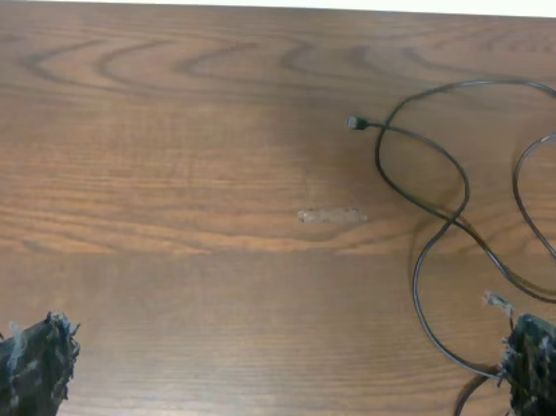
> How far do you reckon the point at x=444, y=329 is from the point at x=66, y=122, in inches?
19.8
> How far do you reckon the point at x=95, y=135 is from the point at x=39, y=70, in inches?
4.9
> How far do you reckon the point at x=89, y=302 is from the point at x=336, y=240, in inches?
11.0
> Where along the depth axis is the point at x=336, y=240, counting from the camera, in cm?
49.9
